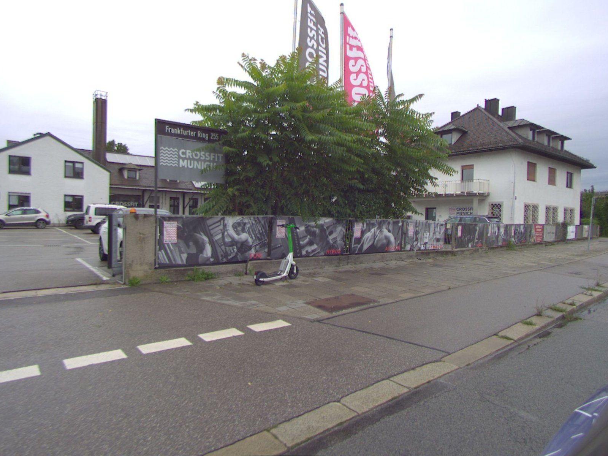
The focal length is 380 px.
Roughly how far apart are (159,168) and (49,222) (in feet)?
82.4

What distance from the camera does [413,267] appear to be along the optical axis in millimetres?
10431

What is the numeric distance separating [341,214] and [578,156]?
3228cm

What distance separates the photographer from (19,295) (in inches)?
216

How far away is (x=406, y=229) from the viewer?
12.9 meters

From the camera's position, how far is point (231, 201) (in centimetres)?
820

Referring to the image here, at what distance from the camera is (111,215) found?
6716mm

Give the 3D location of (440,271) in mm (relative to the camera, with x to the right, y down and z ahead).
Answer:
(3567, 1084, 10102)

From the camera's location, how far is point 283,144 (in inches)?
318

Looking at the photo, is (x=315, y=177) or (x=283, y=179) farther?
(x=315, y=177)

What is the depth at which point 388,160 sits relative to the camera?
10.8 meters

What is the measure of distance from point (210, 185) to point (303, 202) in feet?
7.47

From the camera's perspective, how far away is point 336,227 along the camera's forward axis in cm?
1002

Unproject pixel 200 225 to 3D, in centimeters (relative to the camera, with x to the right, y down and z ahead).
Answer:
(-210, -5, 756)

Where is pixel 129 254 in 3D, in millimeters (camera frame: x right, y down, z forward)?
(-3130, 455, 6616)

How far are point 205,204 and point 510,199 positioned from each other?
26090 mm

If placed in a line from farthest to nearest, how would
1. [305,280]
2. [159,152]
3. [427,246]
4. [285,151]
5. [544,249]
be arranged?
[544,249] > [427,246] > [285,151] > [305,280] > [159,152]

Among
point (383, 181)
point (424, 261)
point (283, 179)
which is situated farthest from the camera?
point (424, 261)

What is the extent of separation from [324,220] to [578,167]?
117 ft

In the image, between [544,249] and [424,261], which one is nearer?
[424,261]

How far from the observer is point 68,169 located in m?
34.6

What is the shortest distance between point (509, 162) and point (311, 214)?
23.8 m
